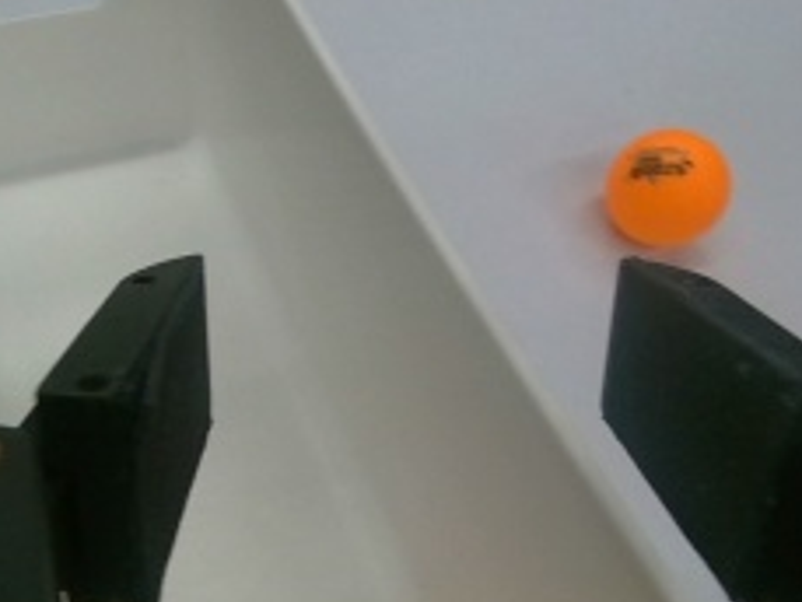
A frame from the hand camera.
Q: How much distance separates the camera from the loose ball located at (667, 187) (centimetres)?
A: Its depth is about 24.7 centimetres.
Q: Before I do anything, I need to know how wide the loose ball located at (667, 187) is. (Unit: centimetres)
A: About 3.8 centimetres.
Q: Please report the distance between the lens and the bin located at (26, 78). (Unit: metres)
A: Around 0.231 metres.
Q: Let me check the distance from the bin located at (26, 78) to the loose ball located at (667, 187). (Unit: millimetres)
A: roughly 205 millimetres
